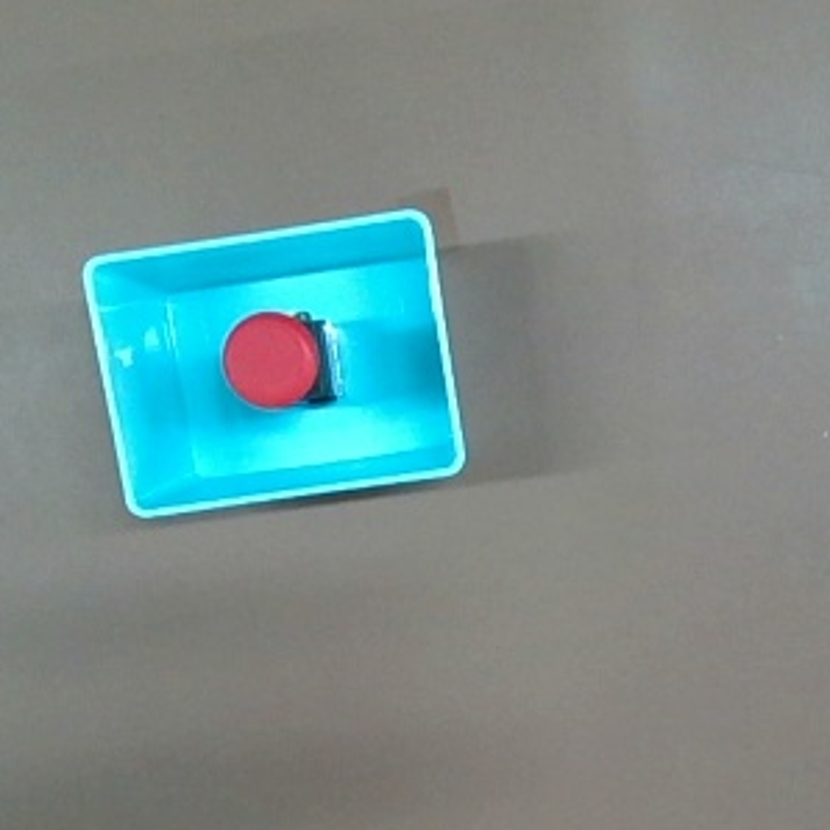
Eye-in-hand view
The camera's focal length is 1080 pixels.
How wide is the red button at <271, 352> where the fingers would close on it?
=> 3.9 centimetres.
